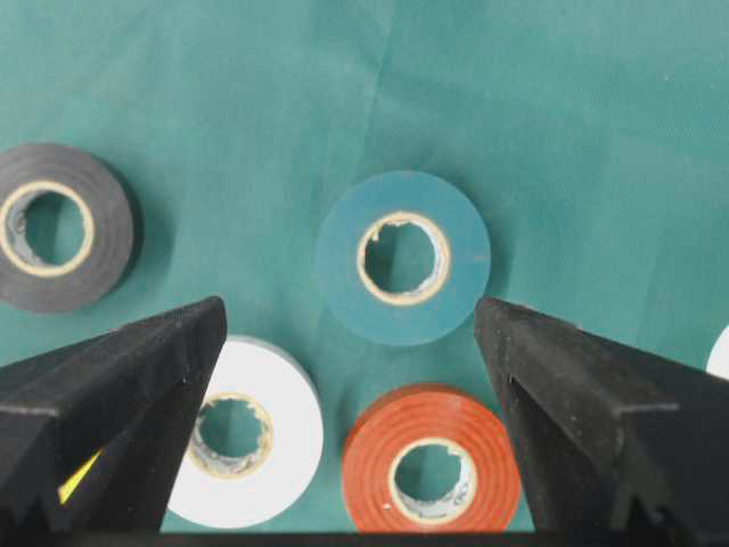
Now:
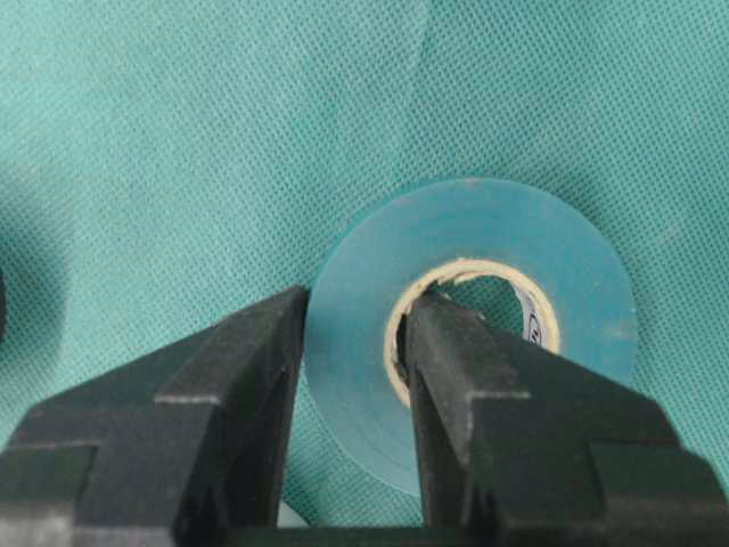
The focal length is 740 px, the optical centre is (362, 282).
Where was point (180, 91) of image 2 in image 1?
[245, 123]
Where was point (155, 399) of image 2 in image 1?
on the gripper
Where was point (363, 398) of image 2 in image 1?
[337, 282]
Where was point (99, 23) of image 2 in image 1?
[205, 87]
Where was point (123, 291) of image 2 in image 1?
[208, 229]
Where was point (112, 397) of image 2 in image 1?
on the gripper
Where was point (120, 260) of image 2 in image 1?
[208, 212]
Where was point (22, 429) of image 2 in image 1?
on the gripper
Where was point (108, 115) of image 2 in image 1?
[207, 135]
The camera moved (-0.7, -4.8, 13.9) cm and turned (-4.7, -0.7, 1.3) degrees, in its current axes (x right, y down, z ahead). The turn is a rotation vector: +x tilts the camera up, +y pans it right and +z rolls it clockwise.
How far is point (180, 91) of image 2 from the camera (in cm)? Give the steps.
In image 1: (245, 123)
Lens distortion: small
With the camera's turn undone = (245, 123) rotated by (4.7, 0.7, -1.3) degrees = (248, 61)
Parallax in x = 248 - 180 = 68 px
Pixels from centre = 248 - 362 = -114 px
Depth = (focal length * move right - pixels from centre * move ahead) / parallax = (740 * (-0.7) - (-114) * 13.9) / 68 = (-518 - (-1584.6)) / 68 = 1066.6 / 68 = 15.7 cm
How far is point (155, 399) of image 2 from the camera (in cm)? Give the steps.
In image 1: it moves with the camera, so can't triangulate
Estimated depth ~ 9.1 cm
